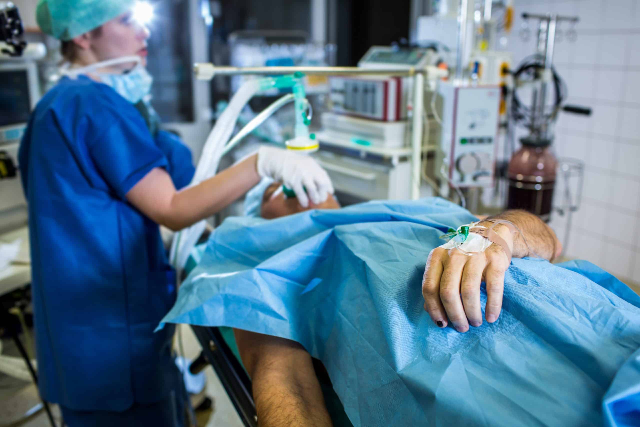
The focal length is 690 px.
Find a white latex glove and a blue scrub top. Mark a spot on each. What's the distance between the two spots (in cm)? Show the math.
White latex glove: pixel (296, 173), depth ≈ 129.0 cm
Blue scrub top: pixel (98, 248), depth ≈ 133.1 cm
Gap in the image plane ≈ 40.8 cm
Depth gap = 133.1 - 129.0 = 4.1 cm
Distance = √(gap in the image plane² + depth gap²) = √(40.8² + 4.1²) = 41.0 cm
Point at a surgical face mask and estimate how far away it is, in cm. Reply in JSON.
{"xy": [120, 81], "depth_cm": 143.9}
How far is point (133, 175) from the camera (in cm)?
129.9
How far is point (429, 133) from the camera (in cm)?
208.0
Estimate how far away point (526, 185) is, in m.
2.063
